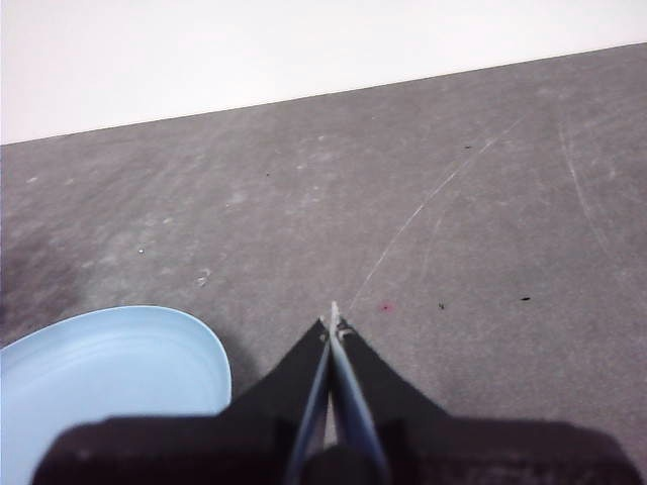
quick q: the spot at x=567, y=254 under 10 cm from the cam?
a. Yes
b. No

b

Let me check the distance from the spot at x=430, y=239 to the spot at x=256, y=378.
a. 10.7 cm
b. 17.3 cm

b

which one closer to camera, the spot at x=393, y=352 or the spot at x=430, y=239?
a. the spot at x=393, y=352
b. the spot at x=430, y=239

a

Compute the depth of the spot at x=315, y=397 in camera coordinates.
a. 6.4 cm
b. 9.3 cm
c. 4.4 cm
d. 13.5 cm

b

